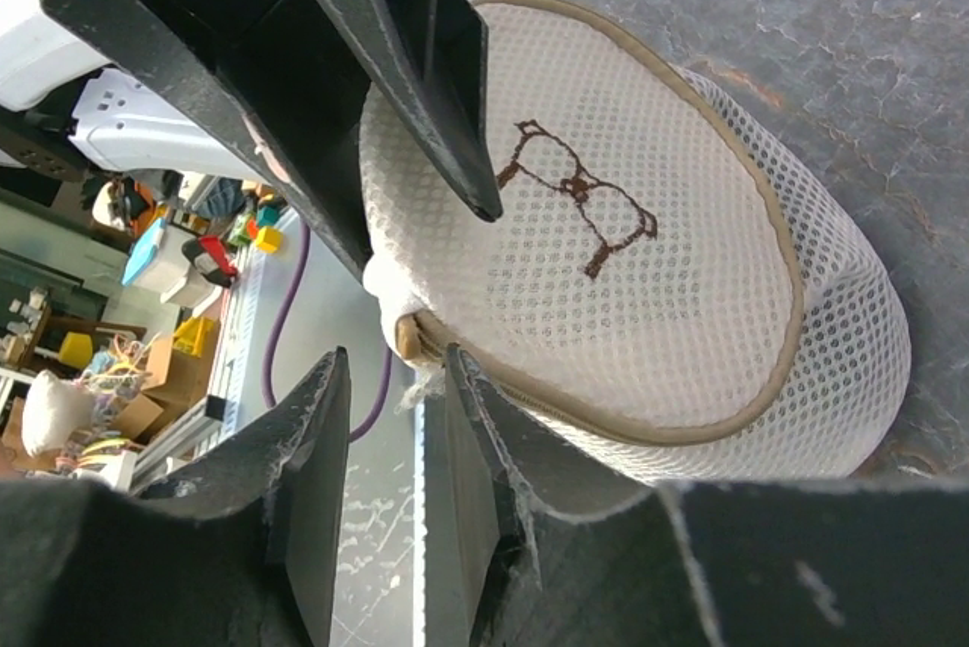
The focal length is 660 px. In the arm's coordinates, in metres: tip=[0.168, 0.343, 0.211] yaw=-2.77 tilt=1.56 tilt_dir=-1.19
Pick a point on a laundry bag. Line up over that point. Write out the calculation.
Laundry bag: pixel (668, 302)
Spot straight below the gripper: (804, 540)
Offset right in the image ≈ 0.034 m (measured in the arm's xy plane; from this camera angle, the point appears left of the landing spot)
Offset up in the image ≈ 0.033 m
Image right, in the arm's axes = (cos(yaw), sin(yaw)) = (cos(-2.77), sin(-2.77)) = (-0.932, -0.363)
Image up, in the arm's axes = (-sin(yaw), cos(yaw)) = (0.363, -0.932)
Move = offset right × image right + offset up × image up = 0.034 × (-0.932, -0.363) + 0.033 × (0.363, -0.932) = (-0.020, -0.043) m
Target = tip + move = (0.168, 0.343) + (-0.020, -0.043) = (0.148, 0.300) m
Distance to move = √((-0.020)² + (-0.043)²) = 0.047 m
Lined up before the move (within 0.02 m)? 0.047 ≥ 0.02, so no
